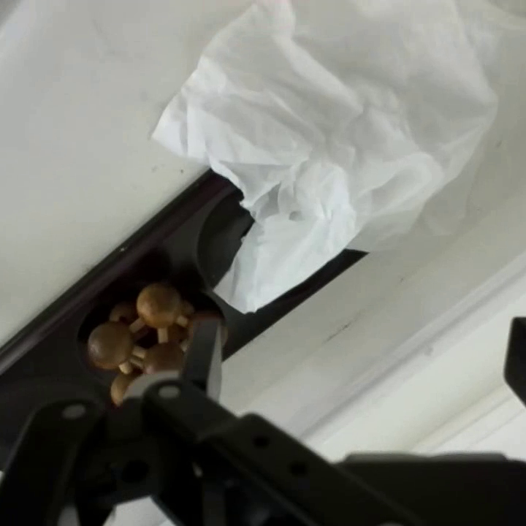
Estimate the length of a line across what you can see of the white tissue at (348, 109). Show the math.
Real size ~ 14.4 cm
Edges: (220, 173), (473, 48)
Apparent size = sqrt((473 - 220)**2 + (173 - 48)**2) = 282 px
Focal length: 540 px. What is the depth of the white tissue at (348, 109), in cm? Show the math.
Distance = focal length * real size / apparent size = 540 * 14.4 / 282 = 27.6 cm
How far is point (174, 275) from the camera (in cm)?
30.4
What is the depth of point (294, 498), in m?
0.08
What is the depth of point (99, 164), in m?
0.26
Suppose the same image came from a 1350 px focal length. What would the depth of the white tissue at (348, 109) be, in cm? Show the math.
Distance = focal length * real size / apparent size = 1350 * 14.4 / 282 = 68.9 cm
